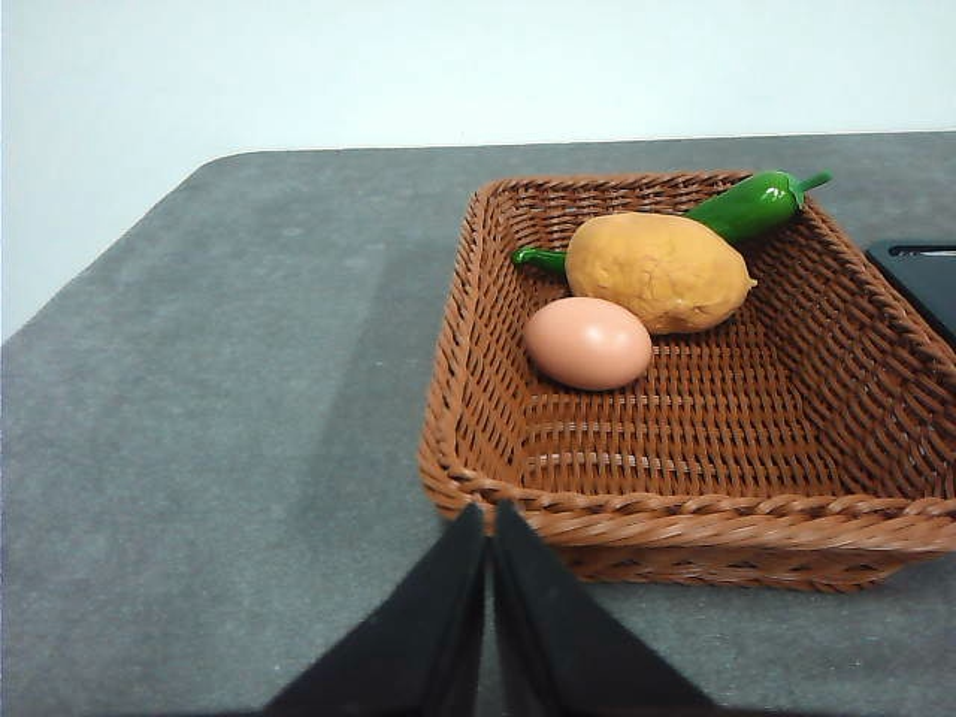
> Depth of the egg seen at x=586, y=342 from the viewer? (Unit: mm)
around 304 millimeters
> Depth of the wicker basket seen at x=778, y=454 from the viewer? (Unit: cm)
around 28.9 centimeters
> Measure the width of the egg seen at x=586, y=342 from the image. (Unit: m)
around 0.058 meters
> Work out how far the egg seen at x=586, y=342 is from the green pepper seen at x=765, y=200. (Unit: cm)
around 14.7 centimeters
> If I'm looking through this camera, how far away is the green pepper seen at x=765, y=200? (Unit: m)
around 0.369 meters
